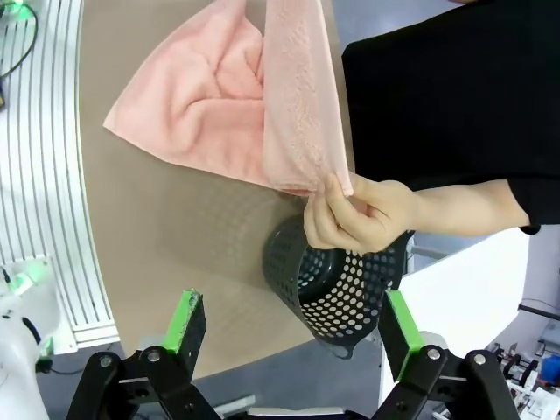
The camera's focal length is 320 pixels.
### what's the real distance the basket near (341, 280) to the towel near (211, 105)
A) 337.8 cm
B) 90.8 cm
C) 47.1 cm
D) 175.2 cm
C) 47.1 cm

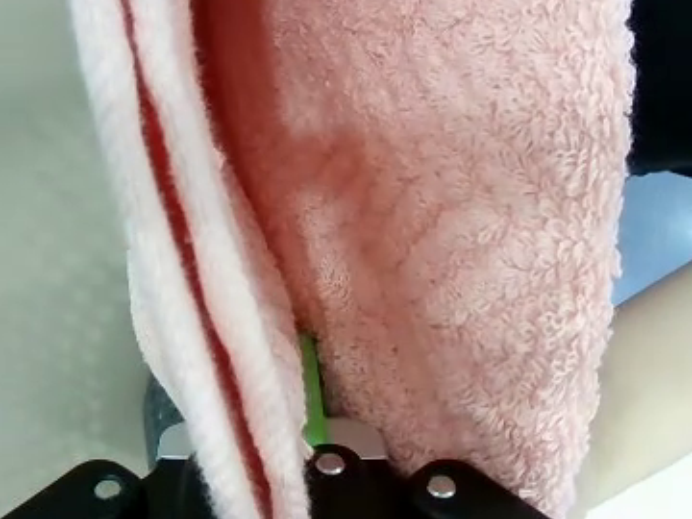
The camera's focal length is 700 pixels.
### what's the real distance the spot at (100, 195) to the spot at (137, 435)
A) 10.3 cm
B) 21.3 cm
B) 21.3 cm

